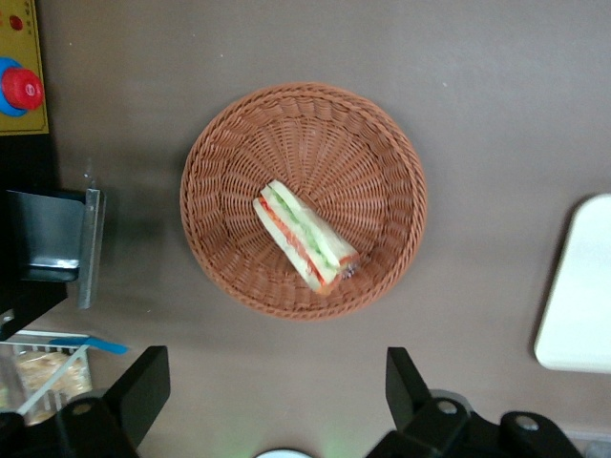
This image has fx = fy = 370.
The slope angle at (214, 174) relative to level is 59°.
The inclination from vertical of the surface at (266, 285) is 34°.
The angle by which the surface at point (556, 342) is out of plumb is 87°.
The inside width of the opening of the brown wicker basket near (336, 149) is 27.3 cm.
